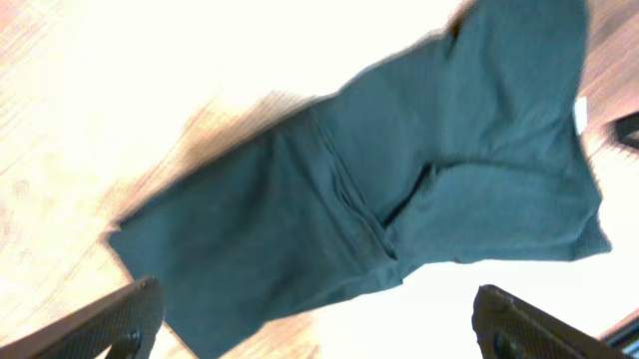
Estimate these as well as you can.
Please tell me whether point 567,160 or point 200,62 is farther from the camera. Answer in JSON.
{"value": "point 567,160"}
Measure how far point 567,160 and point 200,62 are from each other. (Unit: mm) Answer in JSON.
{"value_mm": 311}
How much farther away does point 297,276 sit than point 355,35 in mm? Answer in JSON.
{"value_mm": 43}
